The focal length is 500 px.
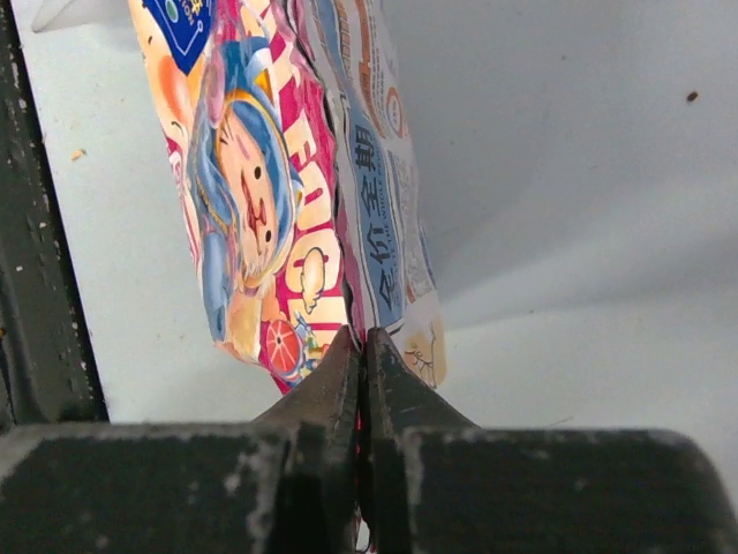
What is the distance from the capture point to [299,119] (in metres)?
0.16

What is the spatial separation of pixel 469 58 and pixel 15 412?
48.4 centimetres

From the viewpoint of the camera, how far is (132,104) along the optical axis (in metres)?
0.40

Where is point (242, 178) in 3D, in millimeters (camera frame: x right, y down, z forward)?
(-54, -42, 211)

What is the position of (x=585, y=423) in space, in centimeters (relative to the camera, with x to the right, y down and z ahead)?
(20.7, 14.0, 47.4)

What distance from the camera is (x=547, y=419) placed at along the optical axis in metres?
0.47

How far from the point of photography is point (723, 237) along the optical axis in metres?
0.49

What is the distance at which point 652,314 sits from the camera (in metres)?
0.48

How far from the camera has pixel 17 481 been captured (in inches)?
1.23

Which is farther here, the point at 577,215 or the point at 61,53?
the point at 577,215

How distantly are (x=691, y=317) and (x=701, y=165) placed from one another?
150 millimetres

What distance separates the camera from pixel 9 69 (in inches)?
15.11

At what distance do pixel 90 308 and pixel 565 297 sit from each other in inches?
16.40

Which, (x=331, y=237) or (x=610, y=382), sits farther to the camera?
(x=610, y=382)

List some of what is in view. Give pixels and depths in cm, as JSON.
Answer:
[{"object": "bag", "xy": [288, 186], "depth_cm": 17.4}]

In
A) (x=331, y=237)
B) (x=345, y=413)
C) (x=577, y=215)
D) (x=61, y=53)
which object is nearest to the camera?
(x=345, y=413)

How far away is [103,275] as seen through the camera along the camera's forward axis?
1.315 feet

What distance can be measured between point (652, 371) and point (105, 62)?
0.56m
